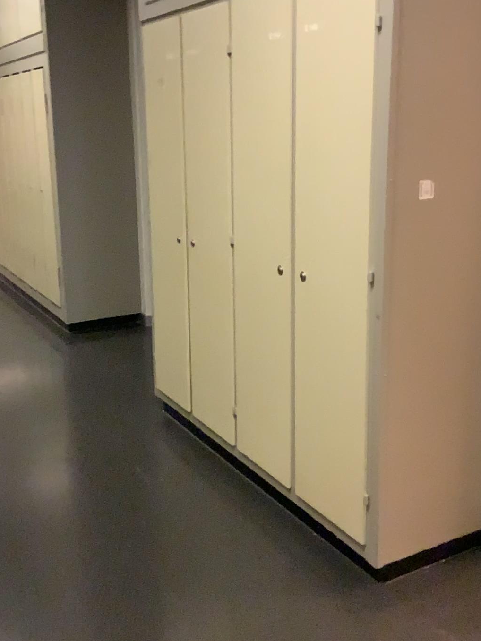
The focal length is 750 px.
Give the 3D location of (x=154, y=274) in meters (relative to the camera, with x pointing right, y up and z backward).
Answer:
(-0.38, 0.21, -3.35)

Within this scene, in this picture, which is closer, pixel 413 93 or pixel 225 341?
pixel 413 93

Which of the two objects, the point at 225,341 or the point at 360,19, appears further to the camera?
the point at 225,341

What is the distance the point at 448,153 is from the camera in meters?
2.12

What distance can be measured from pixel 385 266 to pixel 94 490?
1542mm

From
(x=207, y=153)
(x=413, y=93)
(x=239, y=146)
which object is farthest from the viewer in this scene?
(x=207, y=153)

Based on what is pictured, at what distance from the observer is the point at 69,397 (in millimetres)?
3922

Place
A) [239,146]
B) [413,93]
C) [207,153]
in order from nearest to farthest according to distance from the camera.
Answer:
[413,93] → [239,146] → [207,153]

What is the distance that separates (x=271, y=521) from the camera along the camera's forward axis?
276 centimetres

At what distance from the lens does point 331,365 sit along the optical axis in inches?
92.4

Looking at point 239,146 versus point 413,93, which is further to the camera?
point 239,146

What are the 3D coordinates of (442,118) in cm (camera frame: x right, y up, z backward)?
(56, 56, -208)

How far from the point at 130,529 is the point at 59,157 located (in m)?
2.85

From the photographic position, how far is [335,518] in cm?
247

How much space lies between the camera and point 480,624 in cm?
220

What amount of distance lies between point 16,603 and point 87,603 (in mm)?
213

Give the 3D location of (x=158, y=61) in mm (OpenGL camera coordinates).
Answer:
(-340, 1072, -3044)

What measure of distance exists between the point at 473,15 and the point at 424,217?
574 millimetres

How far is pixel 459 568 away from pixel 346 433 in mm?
591

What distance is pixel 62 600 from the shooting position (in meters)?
2.31

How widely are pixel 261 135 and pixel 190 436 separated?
1.54 meters

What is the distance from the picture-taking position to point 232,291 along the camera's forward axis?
2.85 m

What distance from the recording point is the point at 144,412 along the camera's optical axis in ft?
12.3
